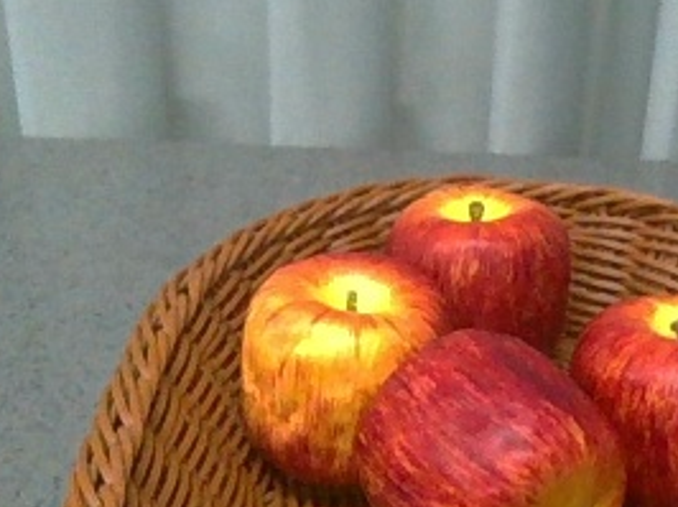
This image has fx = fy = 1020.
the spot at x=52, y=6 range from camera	647mm
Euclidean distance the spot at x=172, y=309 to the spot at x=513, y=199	130mm
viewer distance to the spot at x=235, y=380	341mm
